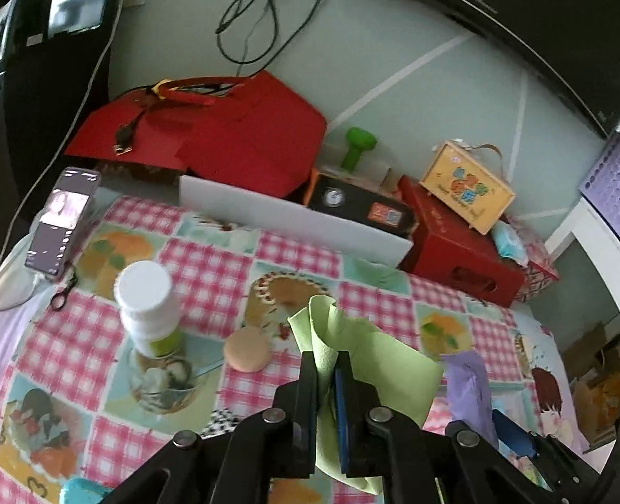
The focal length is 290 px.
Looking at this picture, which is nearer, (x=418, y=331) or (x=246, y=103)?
(x=418, y=331)

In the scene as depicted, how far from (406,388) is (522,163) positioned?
31.38 inches

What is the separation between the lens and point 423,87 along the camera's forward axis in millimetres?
538

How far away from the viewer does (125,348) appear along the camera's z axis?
23.9 cm

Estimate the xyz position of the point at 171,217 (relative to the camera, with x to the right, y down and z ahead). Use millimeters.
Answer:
(-198, -54, 375)

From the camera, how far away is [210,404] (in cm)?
23.1

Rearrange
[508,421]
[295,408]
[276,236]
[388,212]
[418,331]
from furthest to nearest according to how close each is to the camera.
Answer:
[388,212] > [276,236] > [418,331] > [508,421] > [295,408]

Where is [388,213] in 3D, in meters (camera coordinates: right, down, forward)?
(0.127, -0.064, 0.450)

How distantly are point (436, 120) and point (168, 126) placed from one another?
57.4cm

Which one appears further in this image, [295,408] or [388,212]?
[388,212]

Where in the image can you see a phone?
(62, 221)

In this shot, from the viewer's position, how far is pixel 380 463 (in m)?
0.057

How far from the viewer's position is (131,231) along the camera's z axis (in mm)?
337

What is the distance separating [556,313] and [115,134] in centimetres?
168.5

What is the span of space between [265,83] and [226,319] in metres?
0.467

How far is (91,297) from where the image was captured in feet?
0.846

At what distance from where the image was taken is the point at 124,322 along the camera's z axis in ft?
0.660

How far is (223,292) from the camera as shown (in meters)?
0.324

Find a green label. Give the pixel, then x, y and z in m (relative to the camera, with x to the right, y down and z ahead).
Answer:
(164, 345), at (-0.133, 0.080, 0.223)

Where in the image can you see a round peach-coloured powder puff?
(246,349)

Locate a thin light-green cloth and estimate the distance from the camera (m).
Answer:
(369, 362), 0.110 m
